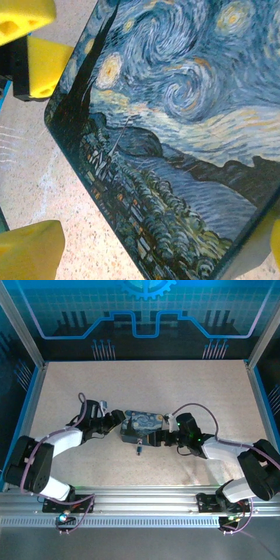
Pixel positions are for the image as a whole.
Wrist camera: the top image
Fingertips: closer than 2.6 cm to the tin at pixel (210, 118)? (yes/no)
No
